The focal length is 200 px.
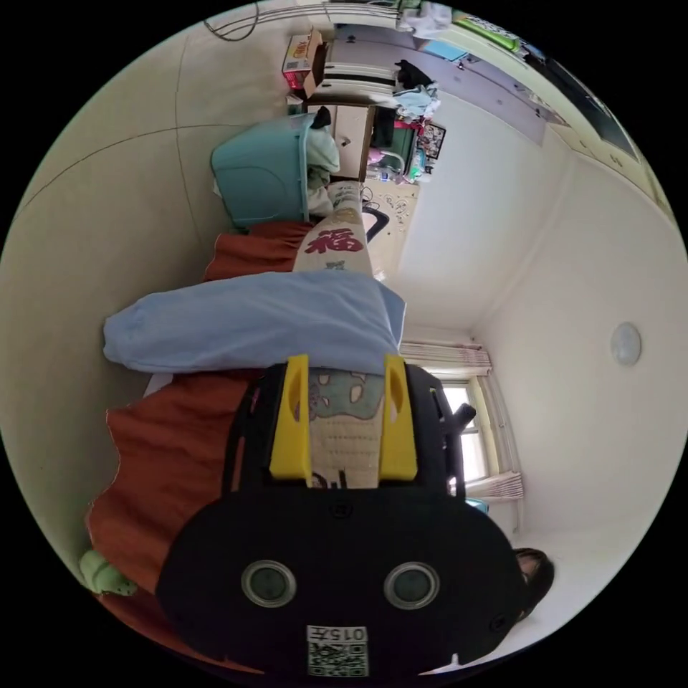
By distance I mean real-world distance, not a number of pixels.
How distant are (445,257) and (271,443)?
2.705 metres

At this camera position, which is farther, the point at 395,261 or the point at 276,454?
the point at 395,261

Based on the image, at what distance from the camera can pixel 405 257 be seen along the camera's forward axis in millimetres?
2242

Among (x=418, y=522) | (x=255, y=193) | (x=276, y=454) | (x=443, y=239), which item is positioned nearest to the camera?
(x=418, y=522)

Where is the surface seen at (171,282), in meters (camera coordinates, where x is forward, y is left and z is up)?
(0.343, 0.403, 0.155)

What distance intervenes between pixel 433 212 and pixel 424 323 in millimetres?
1801

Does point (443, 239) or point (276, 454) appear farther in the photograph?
point (443, 239)

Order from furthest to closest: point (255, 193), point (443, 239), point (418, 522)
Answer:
1. point (443, 239)
2. point (255, 193)
3. point (418, 522)

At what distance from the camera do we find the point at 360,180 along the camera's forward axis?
1139mm

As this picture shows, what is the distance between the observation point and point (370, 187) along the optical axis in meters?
1.463

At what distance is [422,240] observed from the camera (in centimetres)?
202.5

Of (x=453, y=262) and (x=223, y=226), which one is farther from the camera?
(x=453, y=262)

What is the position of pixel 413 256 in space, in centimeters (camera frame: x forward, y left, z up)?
(221.1, -82.4, 114.0)

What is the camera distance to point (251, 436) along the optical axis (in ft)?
0.233

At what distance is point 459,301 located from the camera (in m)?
2.679

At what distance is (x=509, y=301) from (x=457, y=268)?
986 mm

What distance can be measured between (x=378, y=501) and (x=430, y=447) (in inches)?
1.23

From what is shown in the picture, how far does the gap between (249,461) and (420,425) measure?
68 mm

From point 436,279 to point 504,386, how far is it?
1828 millimetres

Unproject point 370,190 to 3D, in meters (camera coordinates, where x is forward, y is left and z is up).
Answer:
(1.488, -0.226, 1.450)

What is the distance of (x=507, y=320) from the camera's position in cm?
234.4

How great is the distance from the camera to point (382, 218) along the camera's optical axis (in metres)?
1.267

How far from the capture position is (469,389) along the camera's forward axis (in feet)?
9.463
